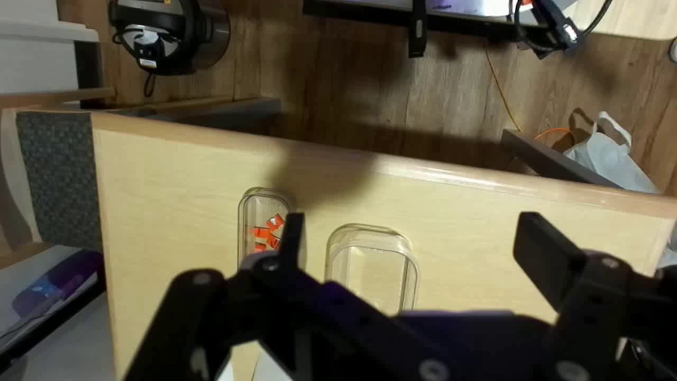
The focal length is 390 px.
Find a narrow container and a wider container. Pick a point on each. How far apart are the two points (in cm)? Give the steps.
Narrow container: at (260, 204), depth ≈ 63.4 cm
Wider container: at (372, 270), depth ≈ 62.8 cm
Difference in the image plane ≈ 21.1 cm
Depth difference = 63.4 − 62.8 = 0.6 cm
Straight-line distance = √(difference in the image plane² + depth difference²) = √(21.1² + 0.6²) = 21.1 cm
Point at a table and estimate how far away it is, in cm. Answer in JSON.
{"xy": [174, 174], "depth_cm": 64.9}
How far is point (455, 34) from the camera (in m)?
1.20
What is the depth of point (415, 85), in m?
1.27
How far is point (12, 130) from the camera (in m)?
1.07
